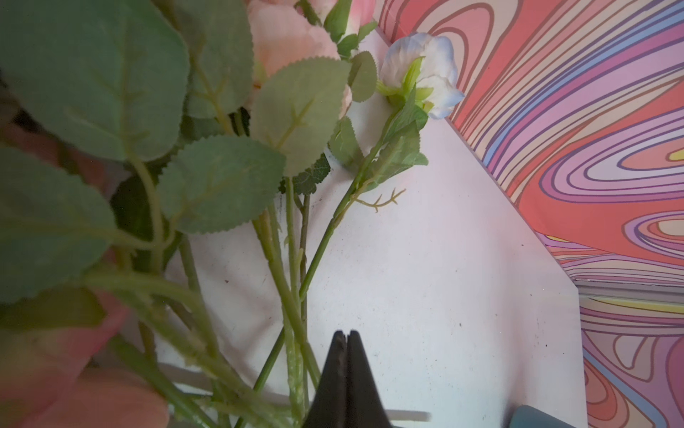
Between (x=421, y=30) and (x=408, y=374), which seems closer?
(x=408, y=374)

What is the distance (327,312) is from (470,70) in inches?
12.36

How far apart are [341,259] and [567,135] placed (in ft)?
1.218

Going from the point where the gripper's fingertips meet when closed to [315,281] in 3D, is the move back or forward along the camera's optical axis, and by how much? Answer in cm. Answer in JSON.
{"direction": "forward", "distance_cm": 7.4}

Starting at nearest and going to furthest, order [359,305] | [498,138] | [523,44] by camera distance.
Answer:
[359,305] < [523,44] < [498,138]

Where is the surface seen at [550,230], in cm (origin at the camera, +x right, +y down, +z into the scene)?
(44.3, 4.0, 51.2)

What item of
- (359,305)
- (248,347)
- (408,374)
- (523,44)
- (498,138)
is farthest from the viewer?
(498,138)

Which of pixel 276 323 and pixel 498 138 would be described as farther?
pixel 498 138

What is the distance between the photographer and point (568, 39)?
0.247 m

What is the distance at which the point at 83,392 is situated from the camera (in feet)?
0.259

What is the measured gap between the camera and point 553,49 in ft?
0.844

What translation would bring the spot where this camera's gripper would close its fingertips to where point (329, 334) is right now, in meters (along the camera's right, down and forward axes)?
(-0.010, 0.032, 0.076)

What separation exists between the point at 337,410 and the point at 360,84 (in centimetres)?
18.8

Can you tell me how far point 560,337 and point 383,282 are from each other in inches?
20.31

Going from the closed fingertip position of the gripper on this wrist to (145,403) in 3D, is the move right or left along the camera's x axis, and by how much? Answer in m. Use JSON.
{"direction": "left", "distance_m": 0.073}

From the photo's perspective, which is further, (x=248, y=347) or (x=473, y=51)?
(x=473, y=51)

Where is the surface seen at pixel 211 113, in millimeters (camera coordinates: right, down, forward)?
(-47, -32, 85)

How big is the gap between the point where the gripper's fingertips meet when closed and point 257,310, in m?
0.071

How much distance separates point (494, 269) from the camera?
0.343m

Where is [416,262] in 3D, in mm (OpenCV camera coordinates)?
(74, 49, 241)

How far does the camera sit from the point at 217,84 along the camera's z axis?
0.083 meters

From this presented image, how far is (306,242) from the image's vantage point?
169 mm

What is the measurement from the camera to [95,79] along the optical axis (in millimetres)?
63

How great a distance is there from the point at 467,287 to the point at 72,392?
32.3 cm

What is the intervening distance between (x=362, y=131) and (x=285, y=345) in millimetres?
170

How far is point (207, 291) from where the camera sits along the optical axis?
0.424 feet

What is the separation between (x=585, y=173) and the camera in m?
0.373
